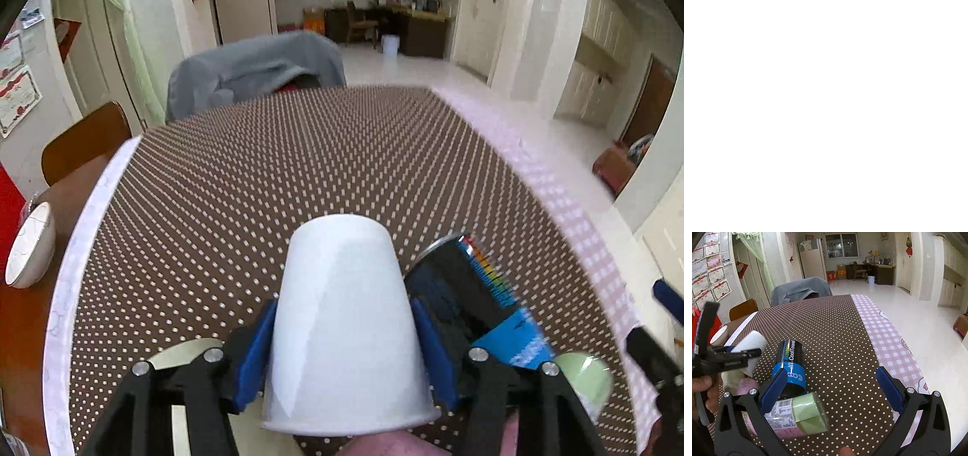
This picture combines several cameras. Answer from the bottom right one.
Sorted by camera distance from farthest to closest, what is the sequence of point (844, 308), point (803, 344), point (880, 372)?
point (844, 308), point (803, 344), point (880, 372)

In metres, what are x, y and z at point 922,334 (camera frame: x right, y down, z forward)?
(1.369, -0.112, 1.197)

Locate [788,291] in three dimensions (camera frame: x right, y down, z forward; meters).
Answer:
(-0.335, -0.416, 0.759)

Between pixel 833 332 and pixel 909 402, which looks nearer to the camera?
pixel 909 402

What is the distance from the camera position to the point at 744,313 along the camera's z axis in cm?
73.6

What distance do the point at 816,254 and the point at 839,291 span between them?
1543 millimetres

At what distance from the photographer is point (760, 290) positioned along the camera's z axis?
5.776ft

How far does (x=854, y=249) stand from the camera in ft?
10.44

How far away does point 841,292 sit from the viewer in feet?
8.87

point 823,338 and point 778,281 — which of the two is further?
point 778,281

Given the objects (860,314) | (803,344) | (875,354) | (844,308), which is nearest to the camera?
(875,354)

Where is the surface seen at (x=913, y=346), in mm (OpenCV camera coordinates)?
(1051, 56, 1093)

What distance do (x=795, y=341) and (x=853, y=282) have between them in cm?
395.4

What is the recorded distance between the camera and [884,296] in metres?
2.23

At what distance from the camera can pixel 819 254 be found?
258.6 centimetres

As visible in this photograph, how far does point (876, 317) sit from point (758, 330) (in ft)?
1.61

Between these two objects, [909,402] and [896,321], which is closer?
[909,402]

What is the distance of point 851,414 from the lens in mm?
161

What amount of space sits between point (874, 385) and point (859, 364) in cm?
5.9

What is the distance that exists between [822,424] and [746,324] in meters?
0.65

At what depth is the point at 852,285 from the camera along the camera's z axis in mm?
3082

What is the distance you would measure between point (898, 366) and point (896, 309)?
6.692 feet

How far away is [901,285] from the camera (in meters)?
2.78
